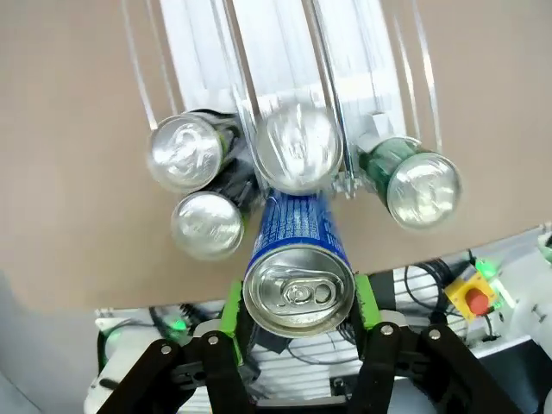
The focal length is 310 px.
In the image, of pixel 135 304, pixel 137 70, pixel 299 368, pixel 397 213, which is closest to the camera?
pixel 397 213

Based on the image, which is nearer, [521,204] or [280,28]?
[280,28]

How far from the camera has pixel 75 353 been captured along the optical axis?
5.908 ft

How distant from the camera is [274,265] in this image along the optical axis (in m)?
0.137

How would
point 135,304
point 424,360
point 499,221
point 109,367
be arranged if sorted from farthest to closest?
point 109,367, point 135,304, point 499,221, point 424,360

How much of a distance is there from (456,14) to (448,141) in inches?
5.69

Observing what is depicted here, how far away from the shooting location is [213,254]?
0.227 meters

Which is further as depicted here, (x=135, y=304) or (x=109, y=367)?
(x=109, y=367)

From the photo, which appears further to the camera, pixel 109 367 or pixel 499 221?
pixel 109 367

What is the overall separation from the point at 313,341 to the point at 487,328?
38.9 centimetres

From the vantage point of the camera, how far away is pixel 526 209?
1.047 feet

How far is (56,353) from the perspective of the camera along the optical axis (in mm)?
1851

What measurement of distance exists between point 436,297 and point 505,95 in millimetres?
403

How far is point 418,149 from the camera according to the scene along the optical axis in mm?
189

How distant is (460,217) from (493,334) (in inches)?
16.61

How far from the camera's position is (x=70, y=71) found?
296mm

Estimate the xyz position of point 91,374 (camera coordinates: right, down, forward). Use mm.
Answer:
(-1405, 1250, 1868)

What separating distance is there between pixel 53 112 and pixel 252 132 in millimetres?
267

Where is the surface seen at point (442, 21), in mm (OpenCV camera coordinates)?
(174, -199, 251)

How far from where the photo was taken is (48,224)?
380 mm

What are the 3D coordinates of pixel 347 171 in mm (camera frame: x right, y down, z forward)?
(73, -41, 311)

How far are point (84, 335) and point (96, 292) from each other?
70.11 inches

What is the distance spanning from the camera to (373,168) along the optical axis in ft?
0.752
